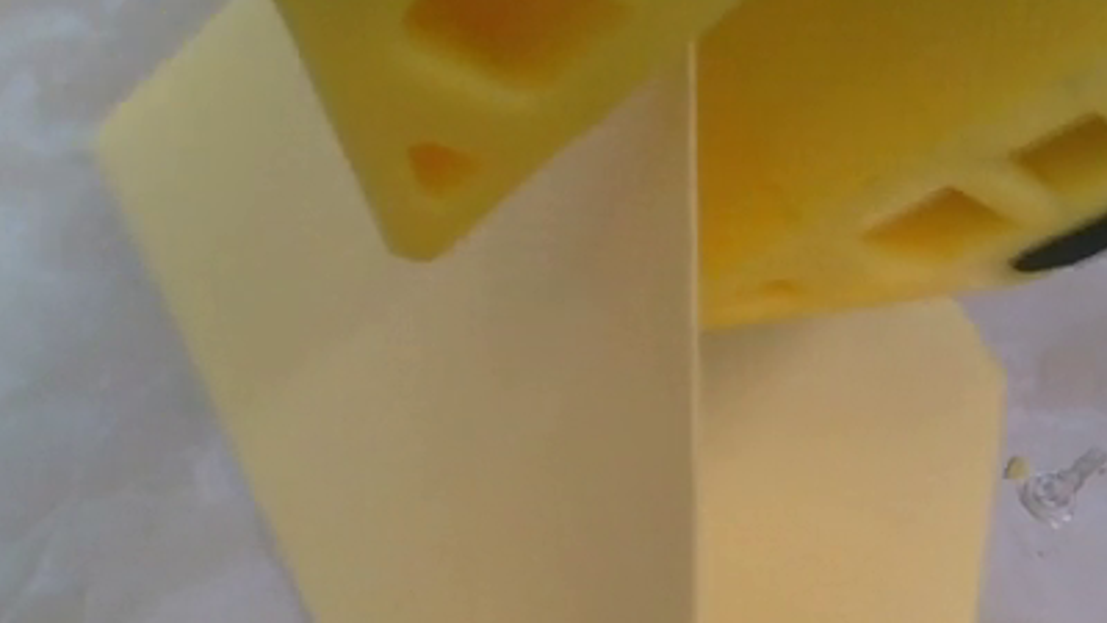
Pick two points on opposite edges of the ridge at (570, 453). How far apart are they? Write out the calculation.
Physical size ~ 10.2 cm
Edges: (211, 393), (986, 524)
Apparent size = sqrt((986 - 211)**2 + (524 - 393)**2) = 786 px
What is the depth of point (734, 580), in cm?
13.0
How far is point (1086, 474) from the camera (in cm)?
14.1
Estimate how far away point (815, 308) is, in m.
0.093
